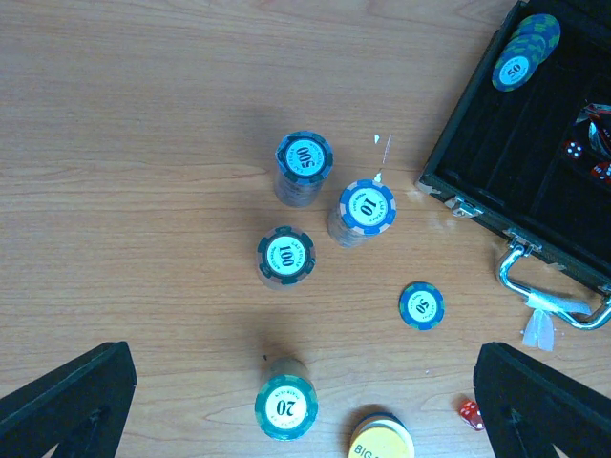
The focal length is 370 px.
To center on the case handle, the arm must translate right.
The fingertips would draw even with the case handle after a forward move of 19.2cm.
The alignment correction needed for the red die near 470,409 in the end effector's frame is 13.8cm to the right and 19.2cm down.
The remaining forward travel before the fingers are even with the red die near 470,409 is 14.5cm.
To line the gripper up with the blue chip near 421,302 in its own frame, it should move 10.0cm to the right and 11.9cm down.
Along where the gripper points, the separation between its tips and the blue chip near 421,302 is 19.2cm.
